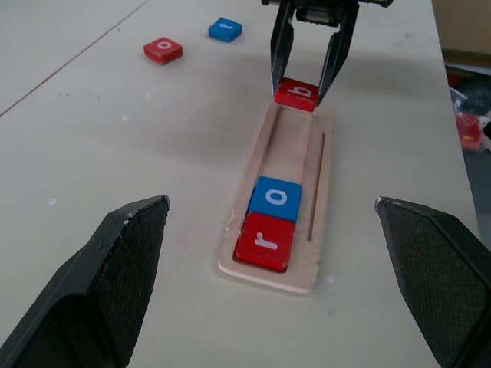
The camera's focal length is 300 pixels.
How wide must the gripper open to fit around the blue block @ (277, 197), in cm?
3.1 cm
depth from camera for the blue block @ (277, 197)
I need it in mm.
195 mm
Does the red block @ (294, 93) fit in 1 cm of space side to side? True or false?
False
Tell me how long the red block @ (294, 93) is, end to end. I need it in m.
0.032 m
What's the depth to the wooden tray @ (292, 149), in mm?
230 mm
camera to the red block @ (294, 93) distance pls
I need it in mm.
233 mm
